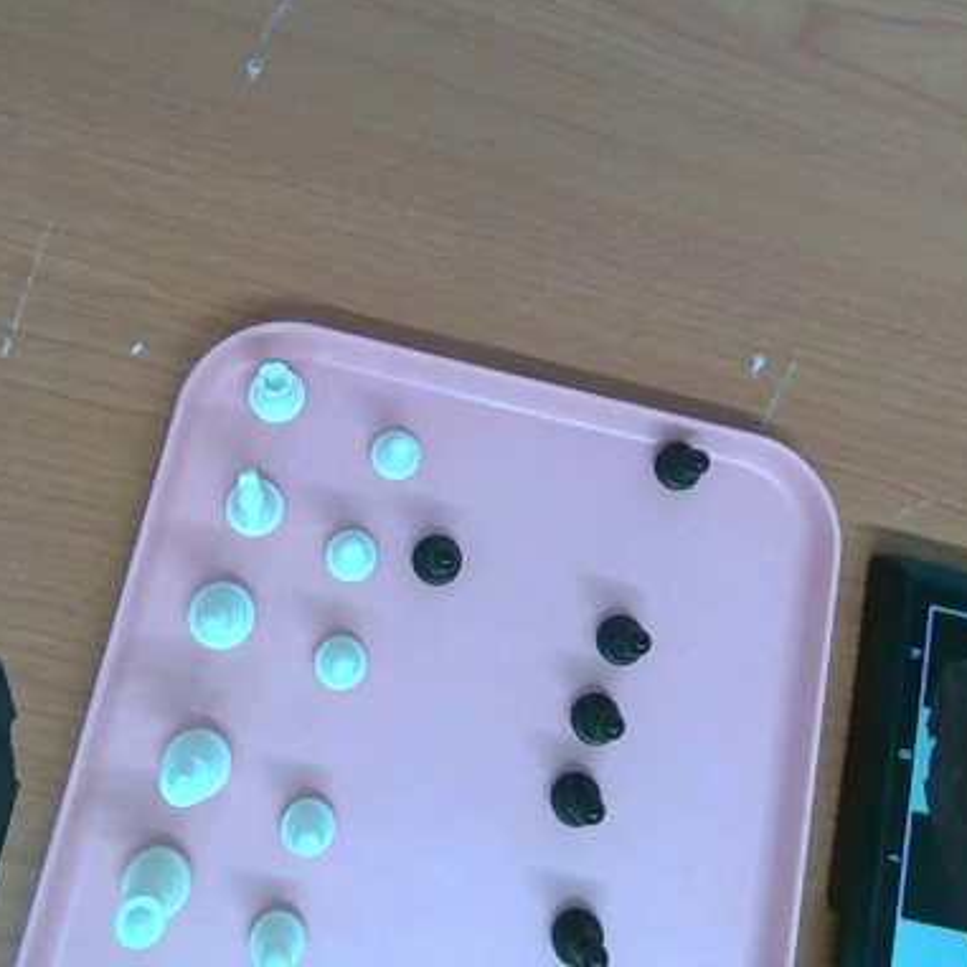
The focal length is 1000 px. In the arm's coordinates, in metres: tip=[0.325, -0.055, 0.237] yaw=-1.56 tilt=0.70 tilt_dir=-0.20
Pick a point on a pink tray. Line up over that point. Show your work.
Pink tray: pixel (450, 866)
Where the gripper would land: (350, 651)
Error right in the image ≈ 0.031 m
Error up in the image ≈ -0.063 m
Image right, in the arm's axes = (cos(yaw), sin(yaw)) = (cos(-1.56), sin(-1.56)) = (0.011, -1.000)
Image up, in the arm's axes = (-sin(yaw), cos(yaw)) = (1.000, 0.011)
Move = error right × image right + error up × image up = 0.031 × (0.011, -1.000) + (-0.063) × (1.000, 0.011) = (-0.063, -0.032) m
Target = tip + move = (0.325, -0.055) + (-0.063, -0.032) = (0.262, -0.087) m
Distance to move = √((-0.063)² + (-0.032)²) = 0.071 m
Lined up already (within 0.02 m)? 0.071 ≥ 0.02, so no
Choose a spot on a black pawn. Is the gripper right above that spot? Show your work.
Black pawn: pixel (681, 465)
Where the gripper would land: (350, 651)
Error right in the image ≈ 0.107 m
Error up in the image ≈ 0.059 m
Image right, in the arm's axes = (cos(yaw), sin(yaw)) = (cos(-1.56), sin(-1.56)) = (0.011, -1.000)
Image up, in the arm's axes = (-sin(yaw), cos(yaw)) = (1.000, 0.011)
Move = error right × image right + error up × image up = 0.107 × (0.011, -1.000) + 0.059 × (1.000, 0.011) = (0.060, -0.106) m
Target = tip + move = (0.325, -0.055) + (0.060, -0.106) = (0.385, -0.161) m
Distance to move = √(0.060² + (-0.106)²) = 0.122 m
Lined up (within 0.02 m)? 0.122 ≥ 0.02, so no
